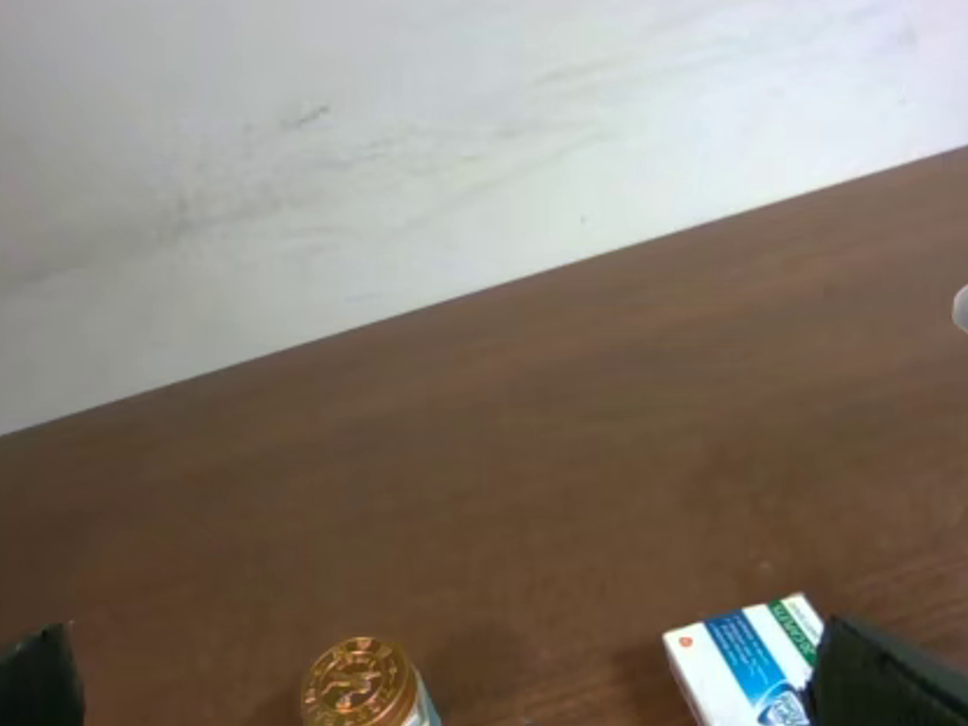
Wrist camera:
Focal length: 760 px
Q1. Would a 5 cm advance of the TCP along its approach vector fall short of the white medicine box near (756, 685)? True or false?
A1. True.

Q2. Would a 5 cm advance of the TCP along its approach vector fall short of the small gold-lidded jar near (369, 722)? True or false?
A2. True.

Q3. side-to-side offset of the small gold-lidded jar near (369, 722) from fingertips
A3. Left: 2.5 cm.

